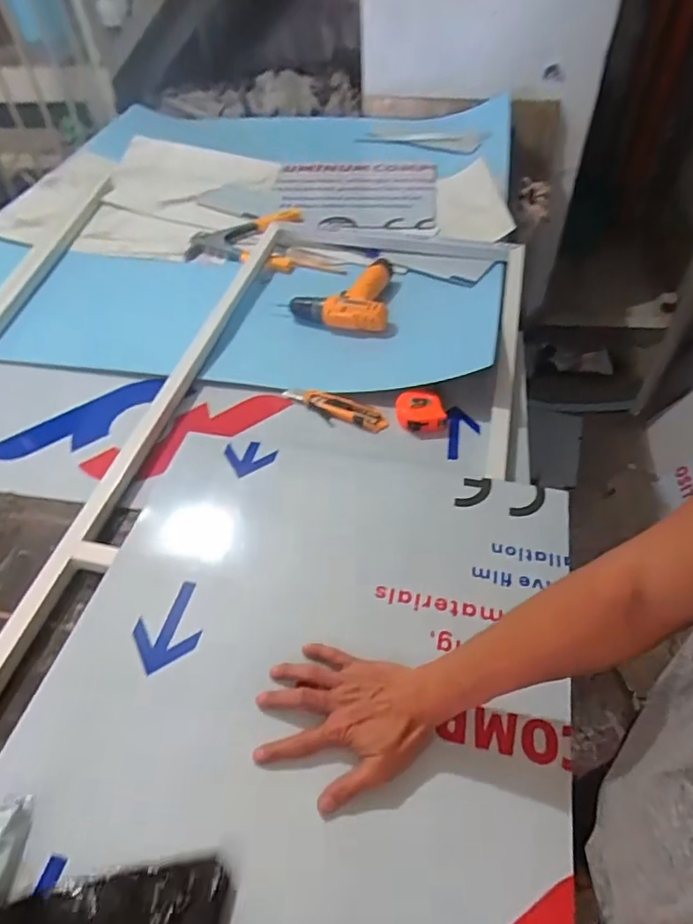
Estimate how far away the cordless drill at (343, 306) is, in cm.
103.3
